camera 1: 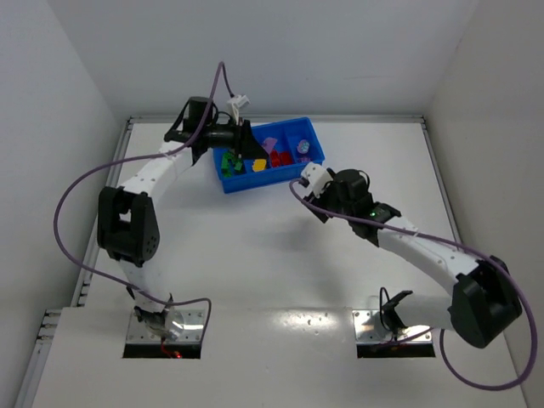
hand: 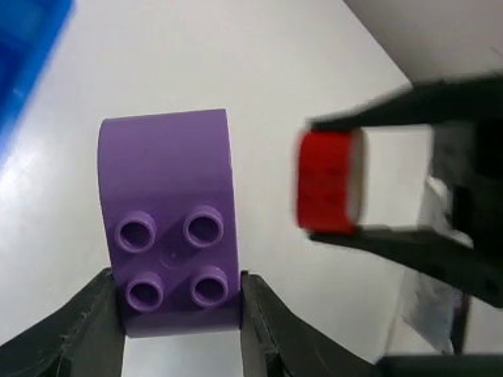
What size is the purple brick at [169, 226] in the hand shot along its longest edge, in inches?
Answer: 2.3 inches
